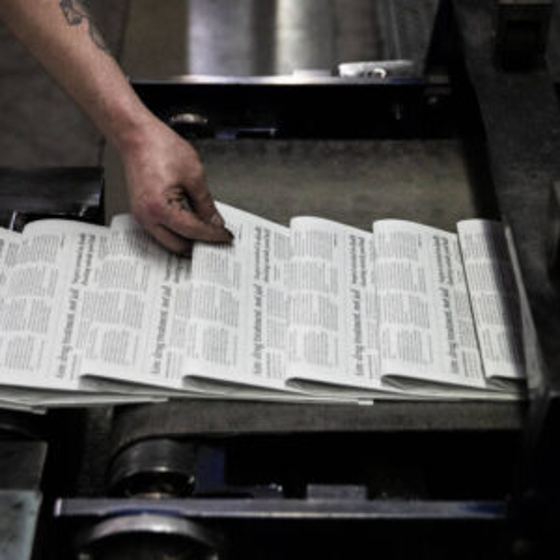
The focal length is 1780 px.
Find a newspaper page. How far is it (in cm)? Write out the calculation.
Pixel: (239, 308)
Edge pixels: (232, 394), (249, 213)
Apparent size = √((249 − 232)² + (394 − 213)²) = 182 px
True size ≈ 23.0 cm
Depth = focal length × true size / apparent size = 1780 × 23.0 / 182 = 224.9 cm
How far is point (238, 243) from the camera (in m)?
2.36
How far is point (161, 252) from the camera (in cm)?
234.5
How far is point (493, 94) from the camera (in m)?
2.40
